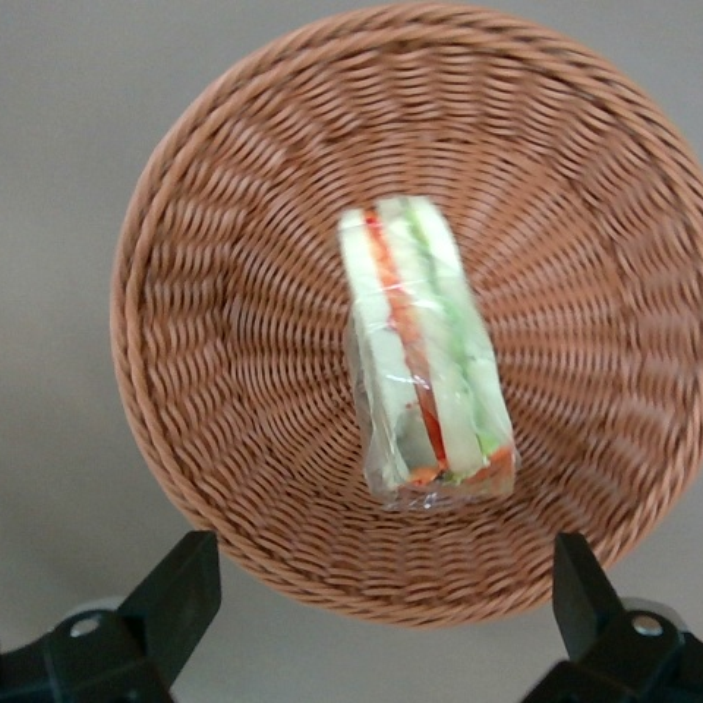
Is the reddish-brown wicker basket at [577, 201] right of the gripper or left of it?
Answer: Right.
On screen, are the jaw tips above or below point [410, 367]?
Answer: Below.
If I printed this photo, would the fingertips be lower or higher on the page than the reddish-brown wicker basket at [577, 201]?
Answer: Lower.
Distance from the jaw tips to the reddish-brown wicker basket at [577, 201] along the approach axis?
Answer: 14.8 cm.
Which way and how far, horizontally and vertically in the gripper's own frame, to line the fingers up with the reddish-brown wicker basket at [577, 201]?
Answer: Right: 8.7 cm / up: 11.1 cm.
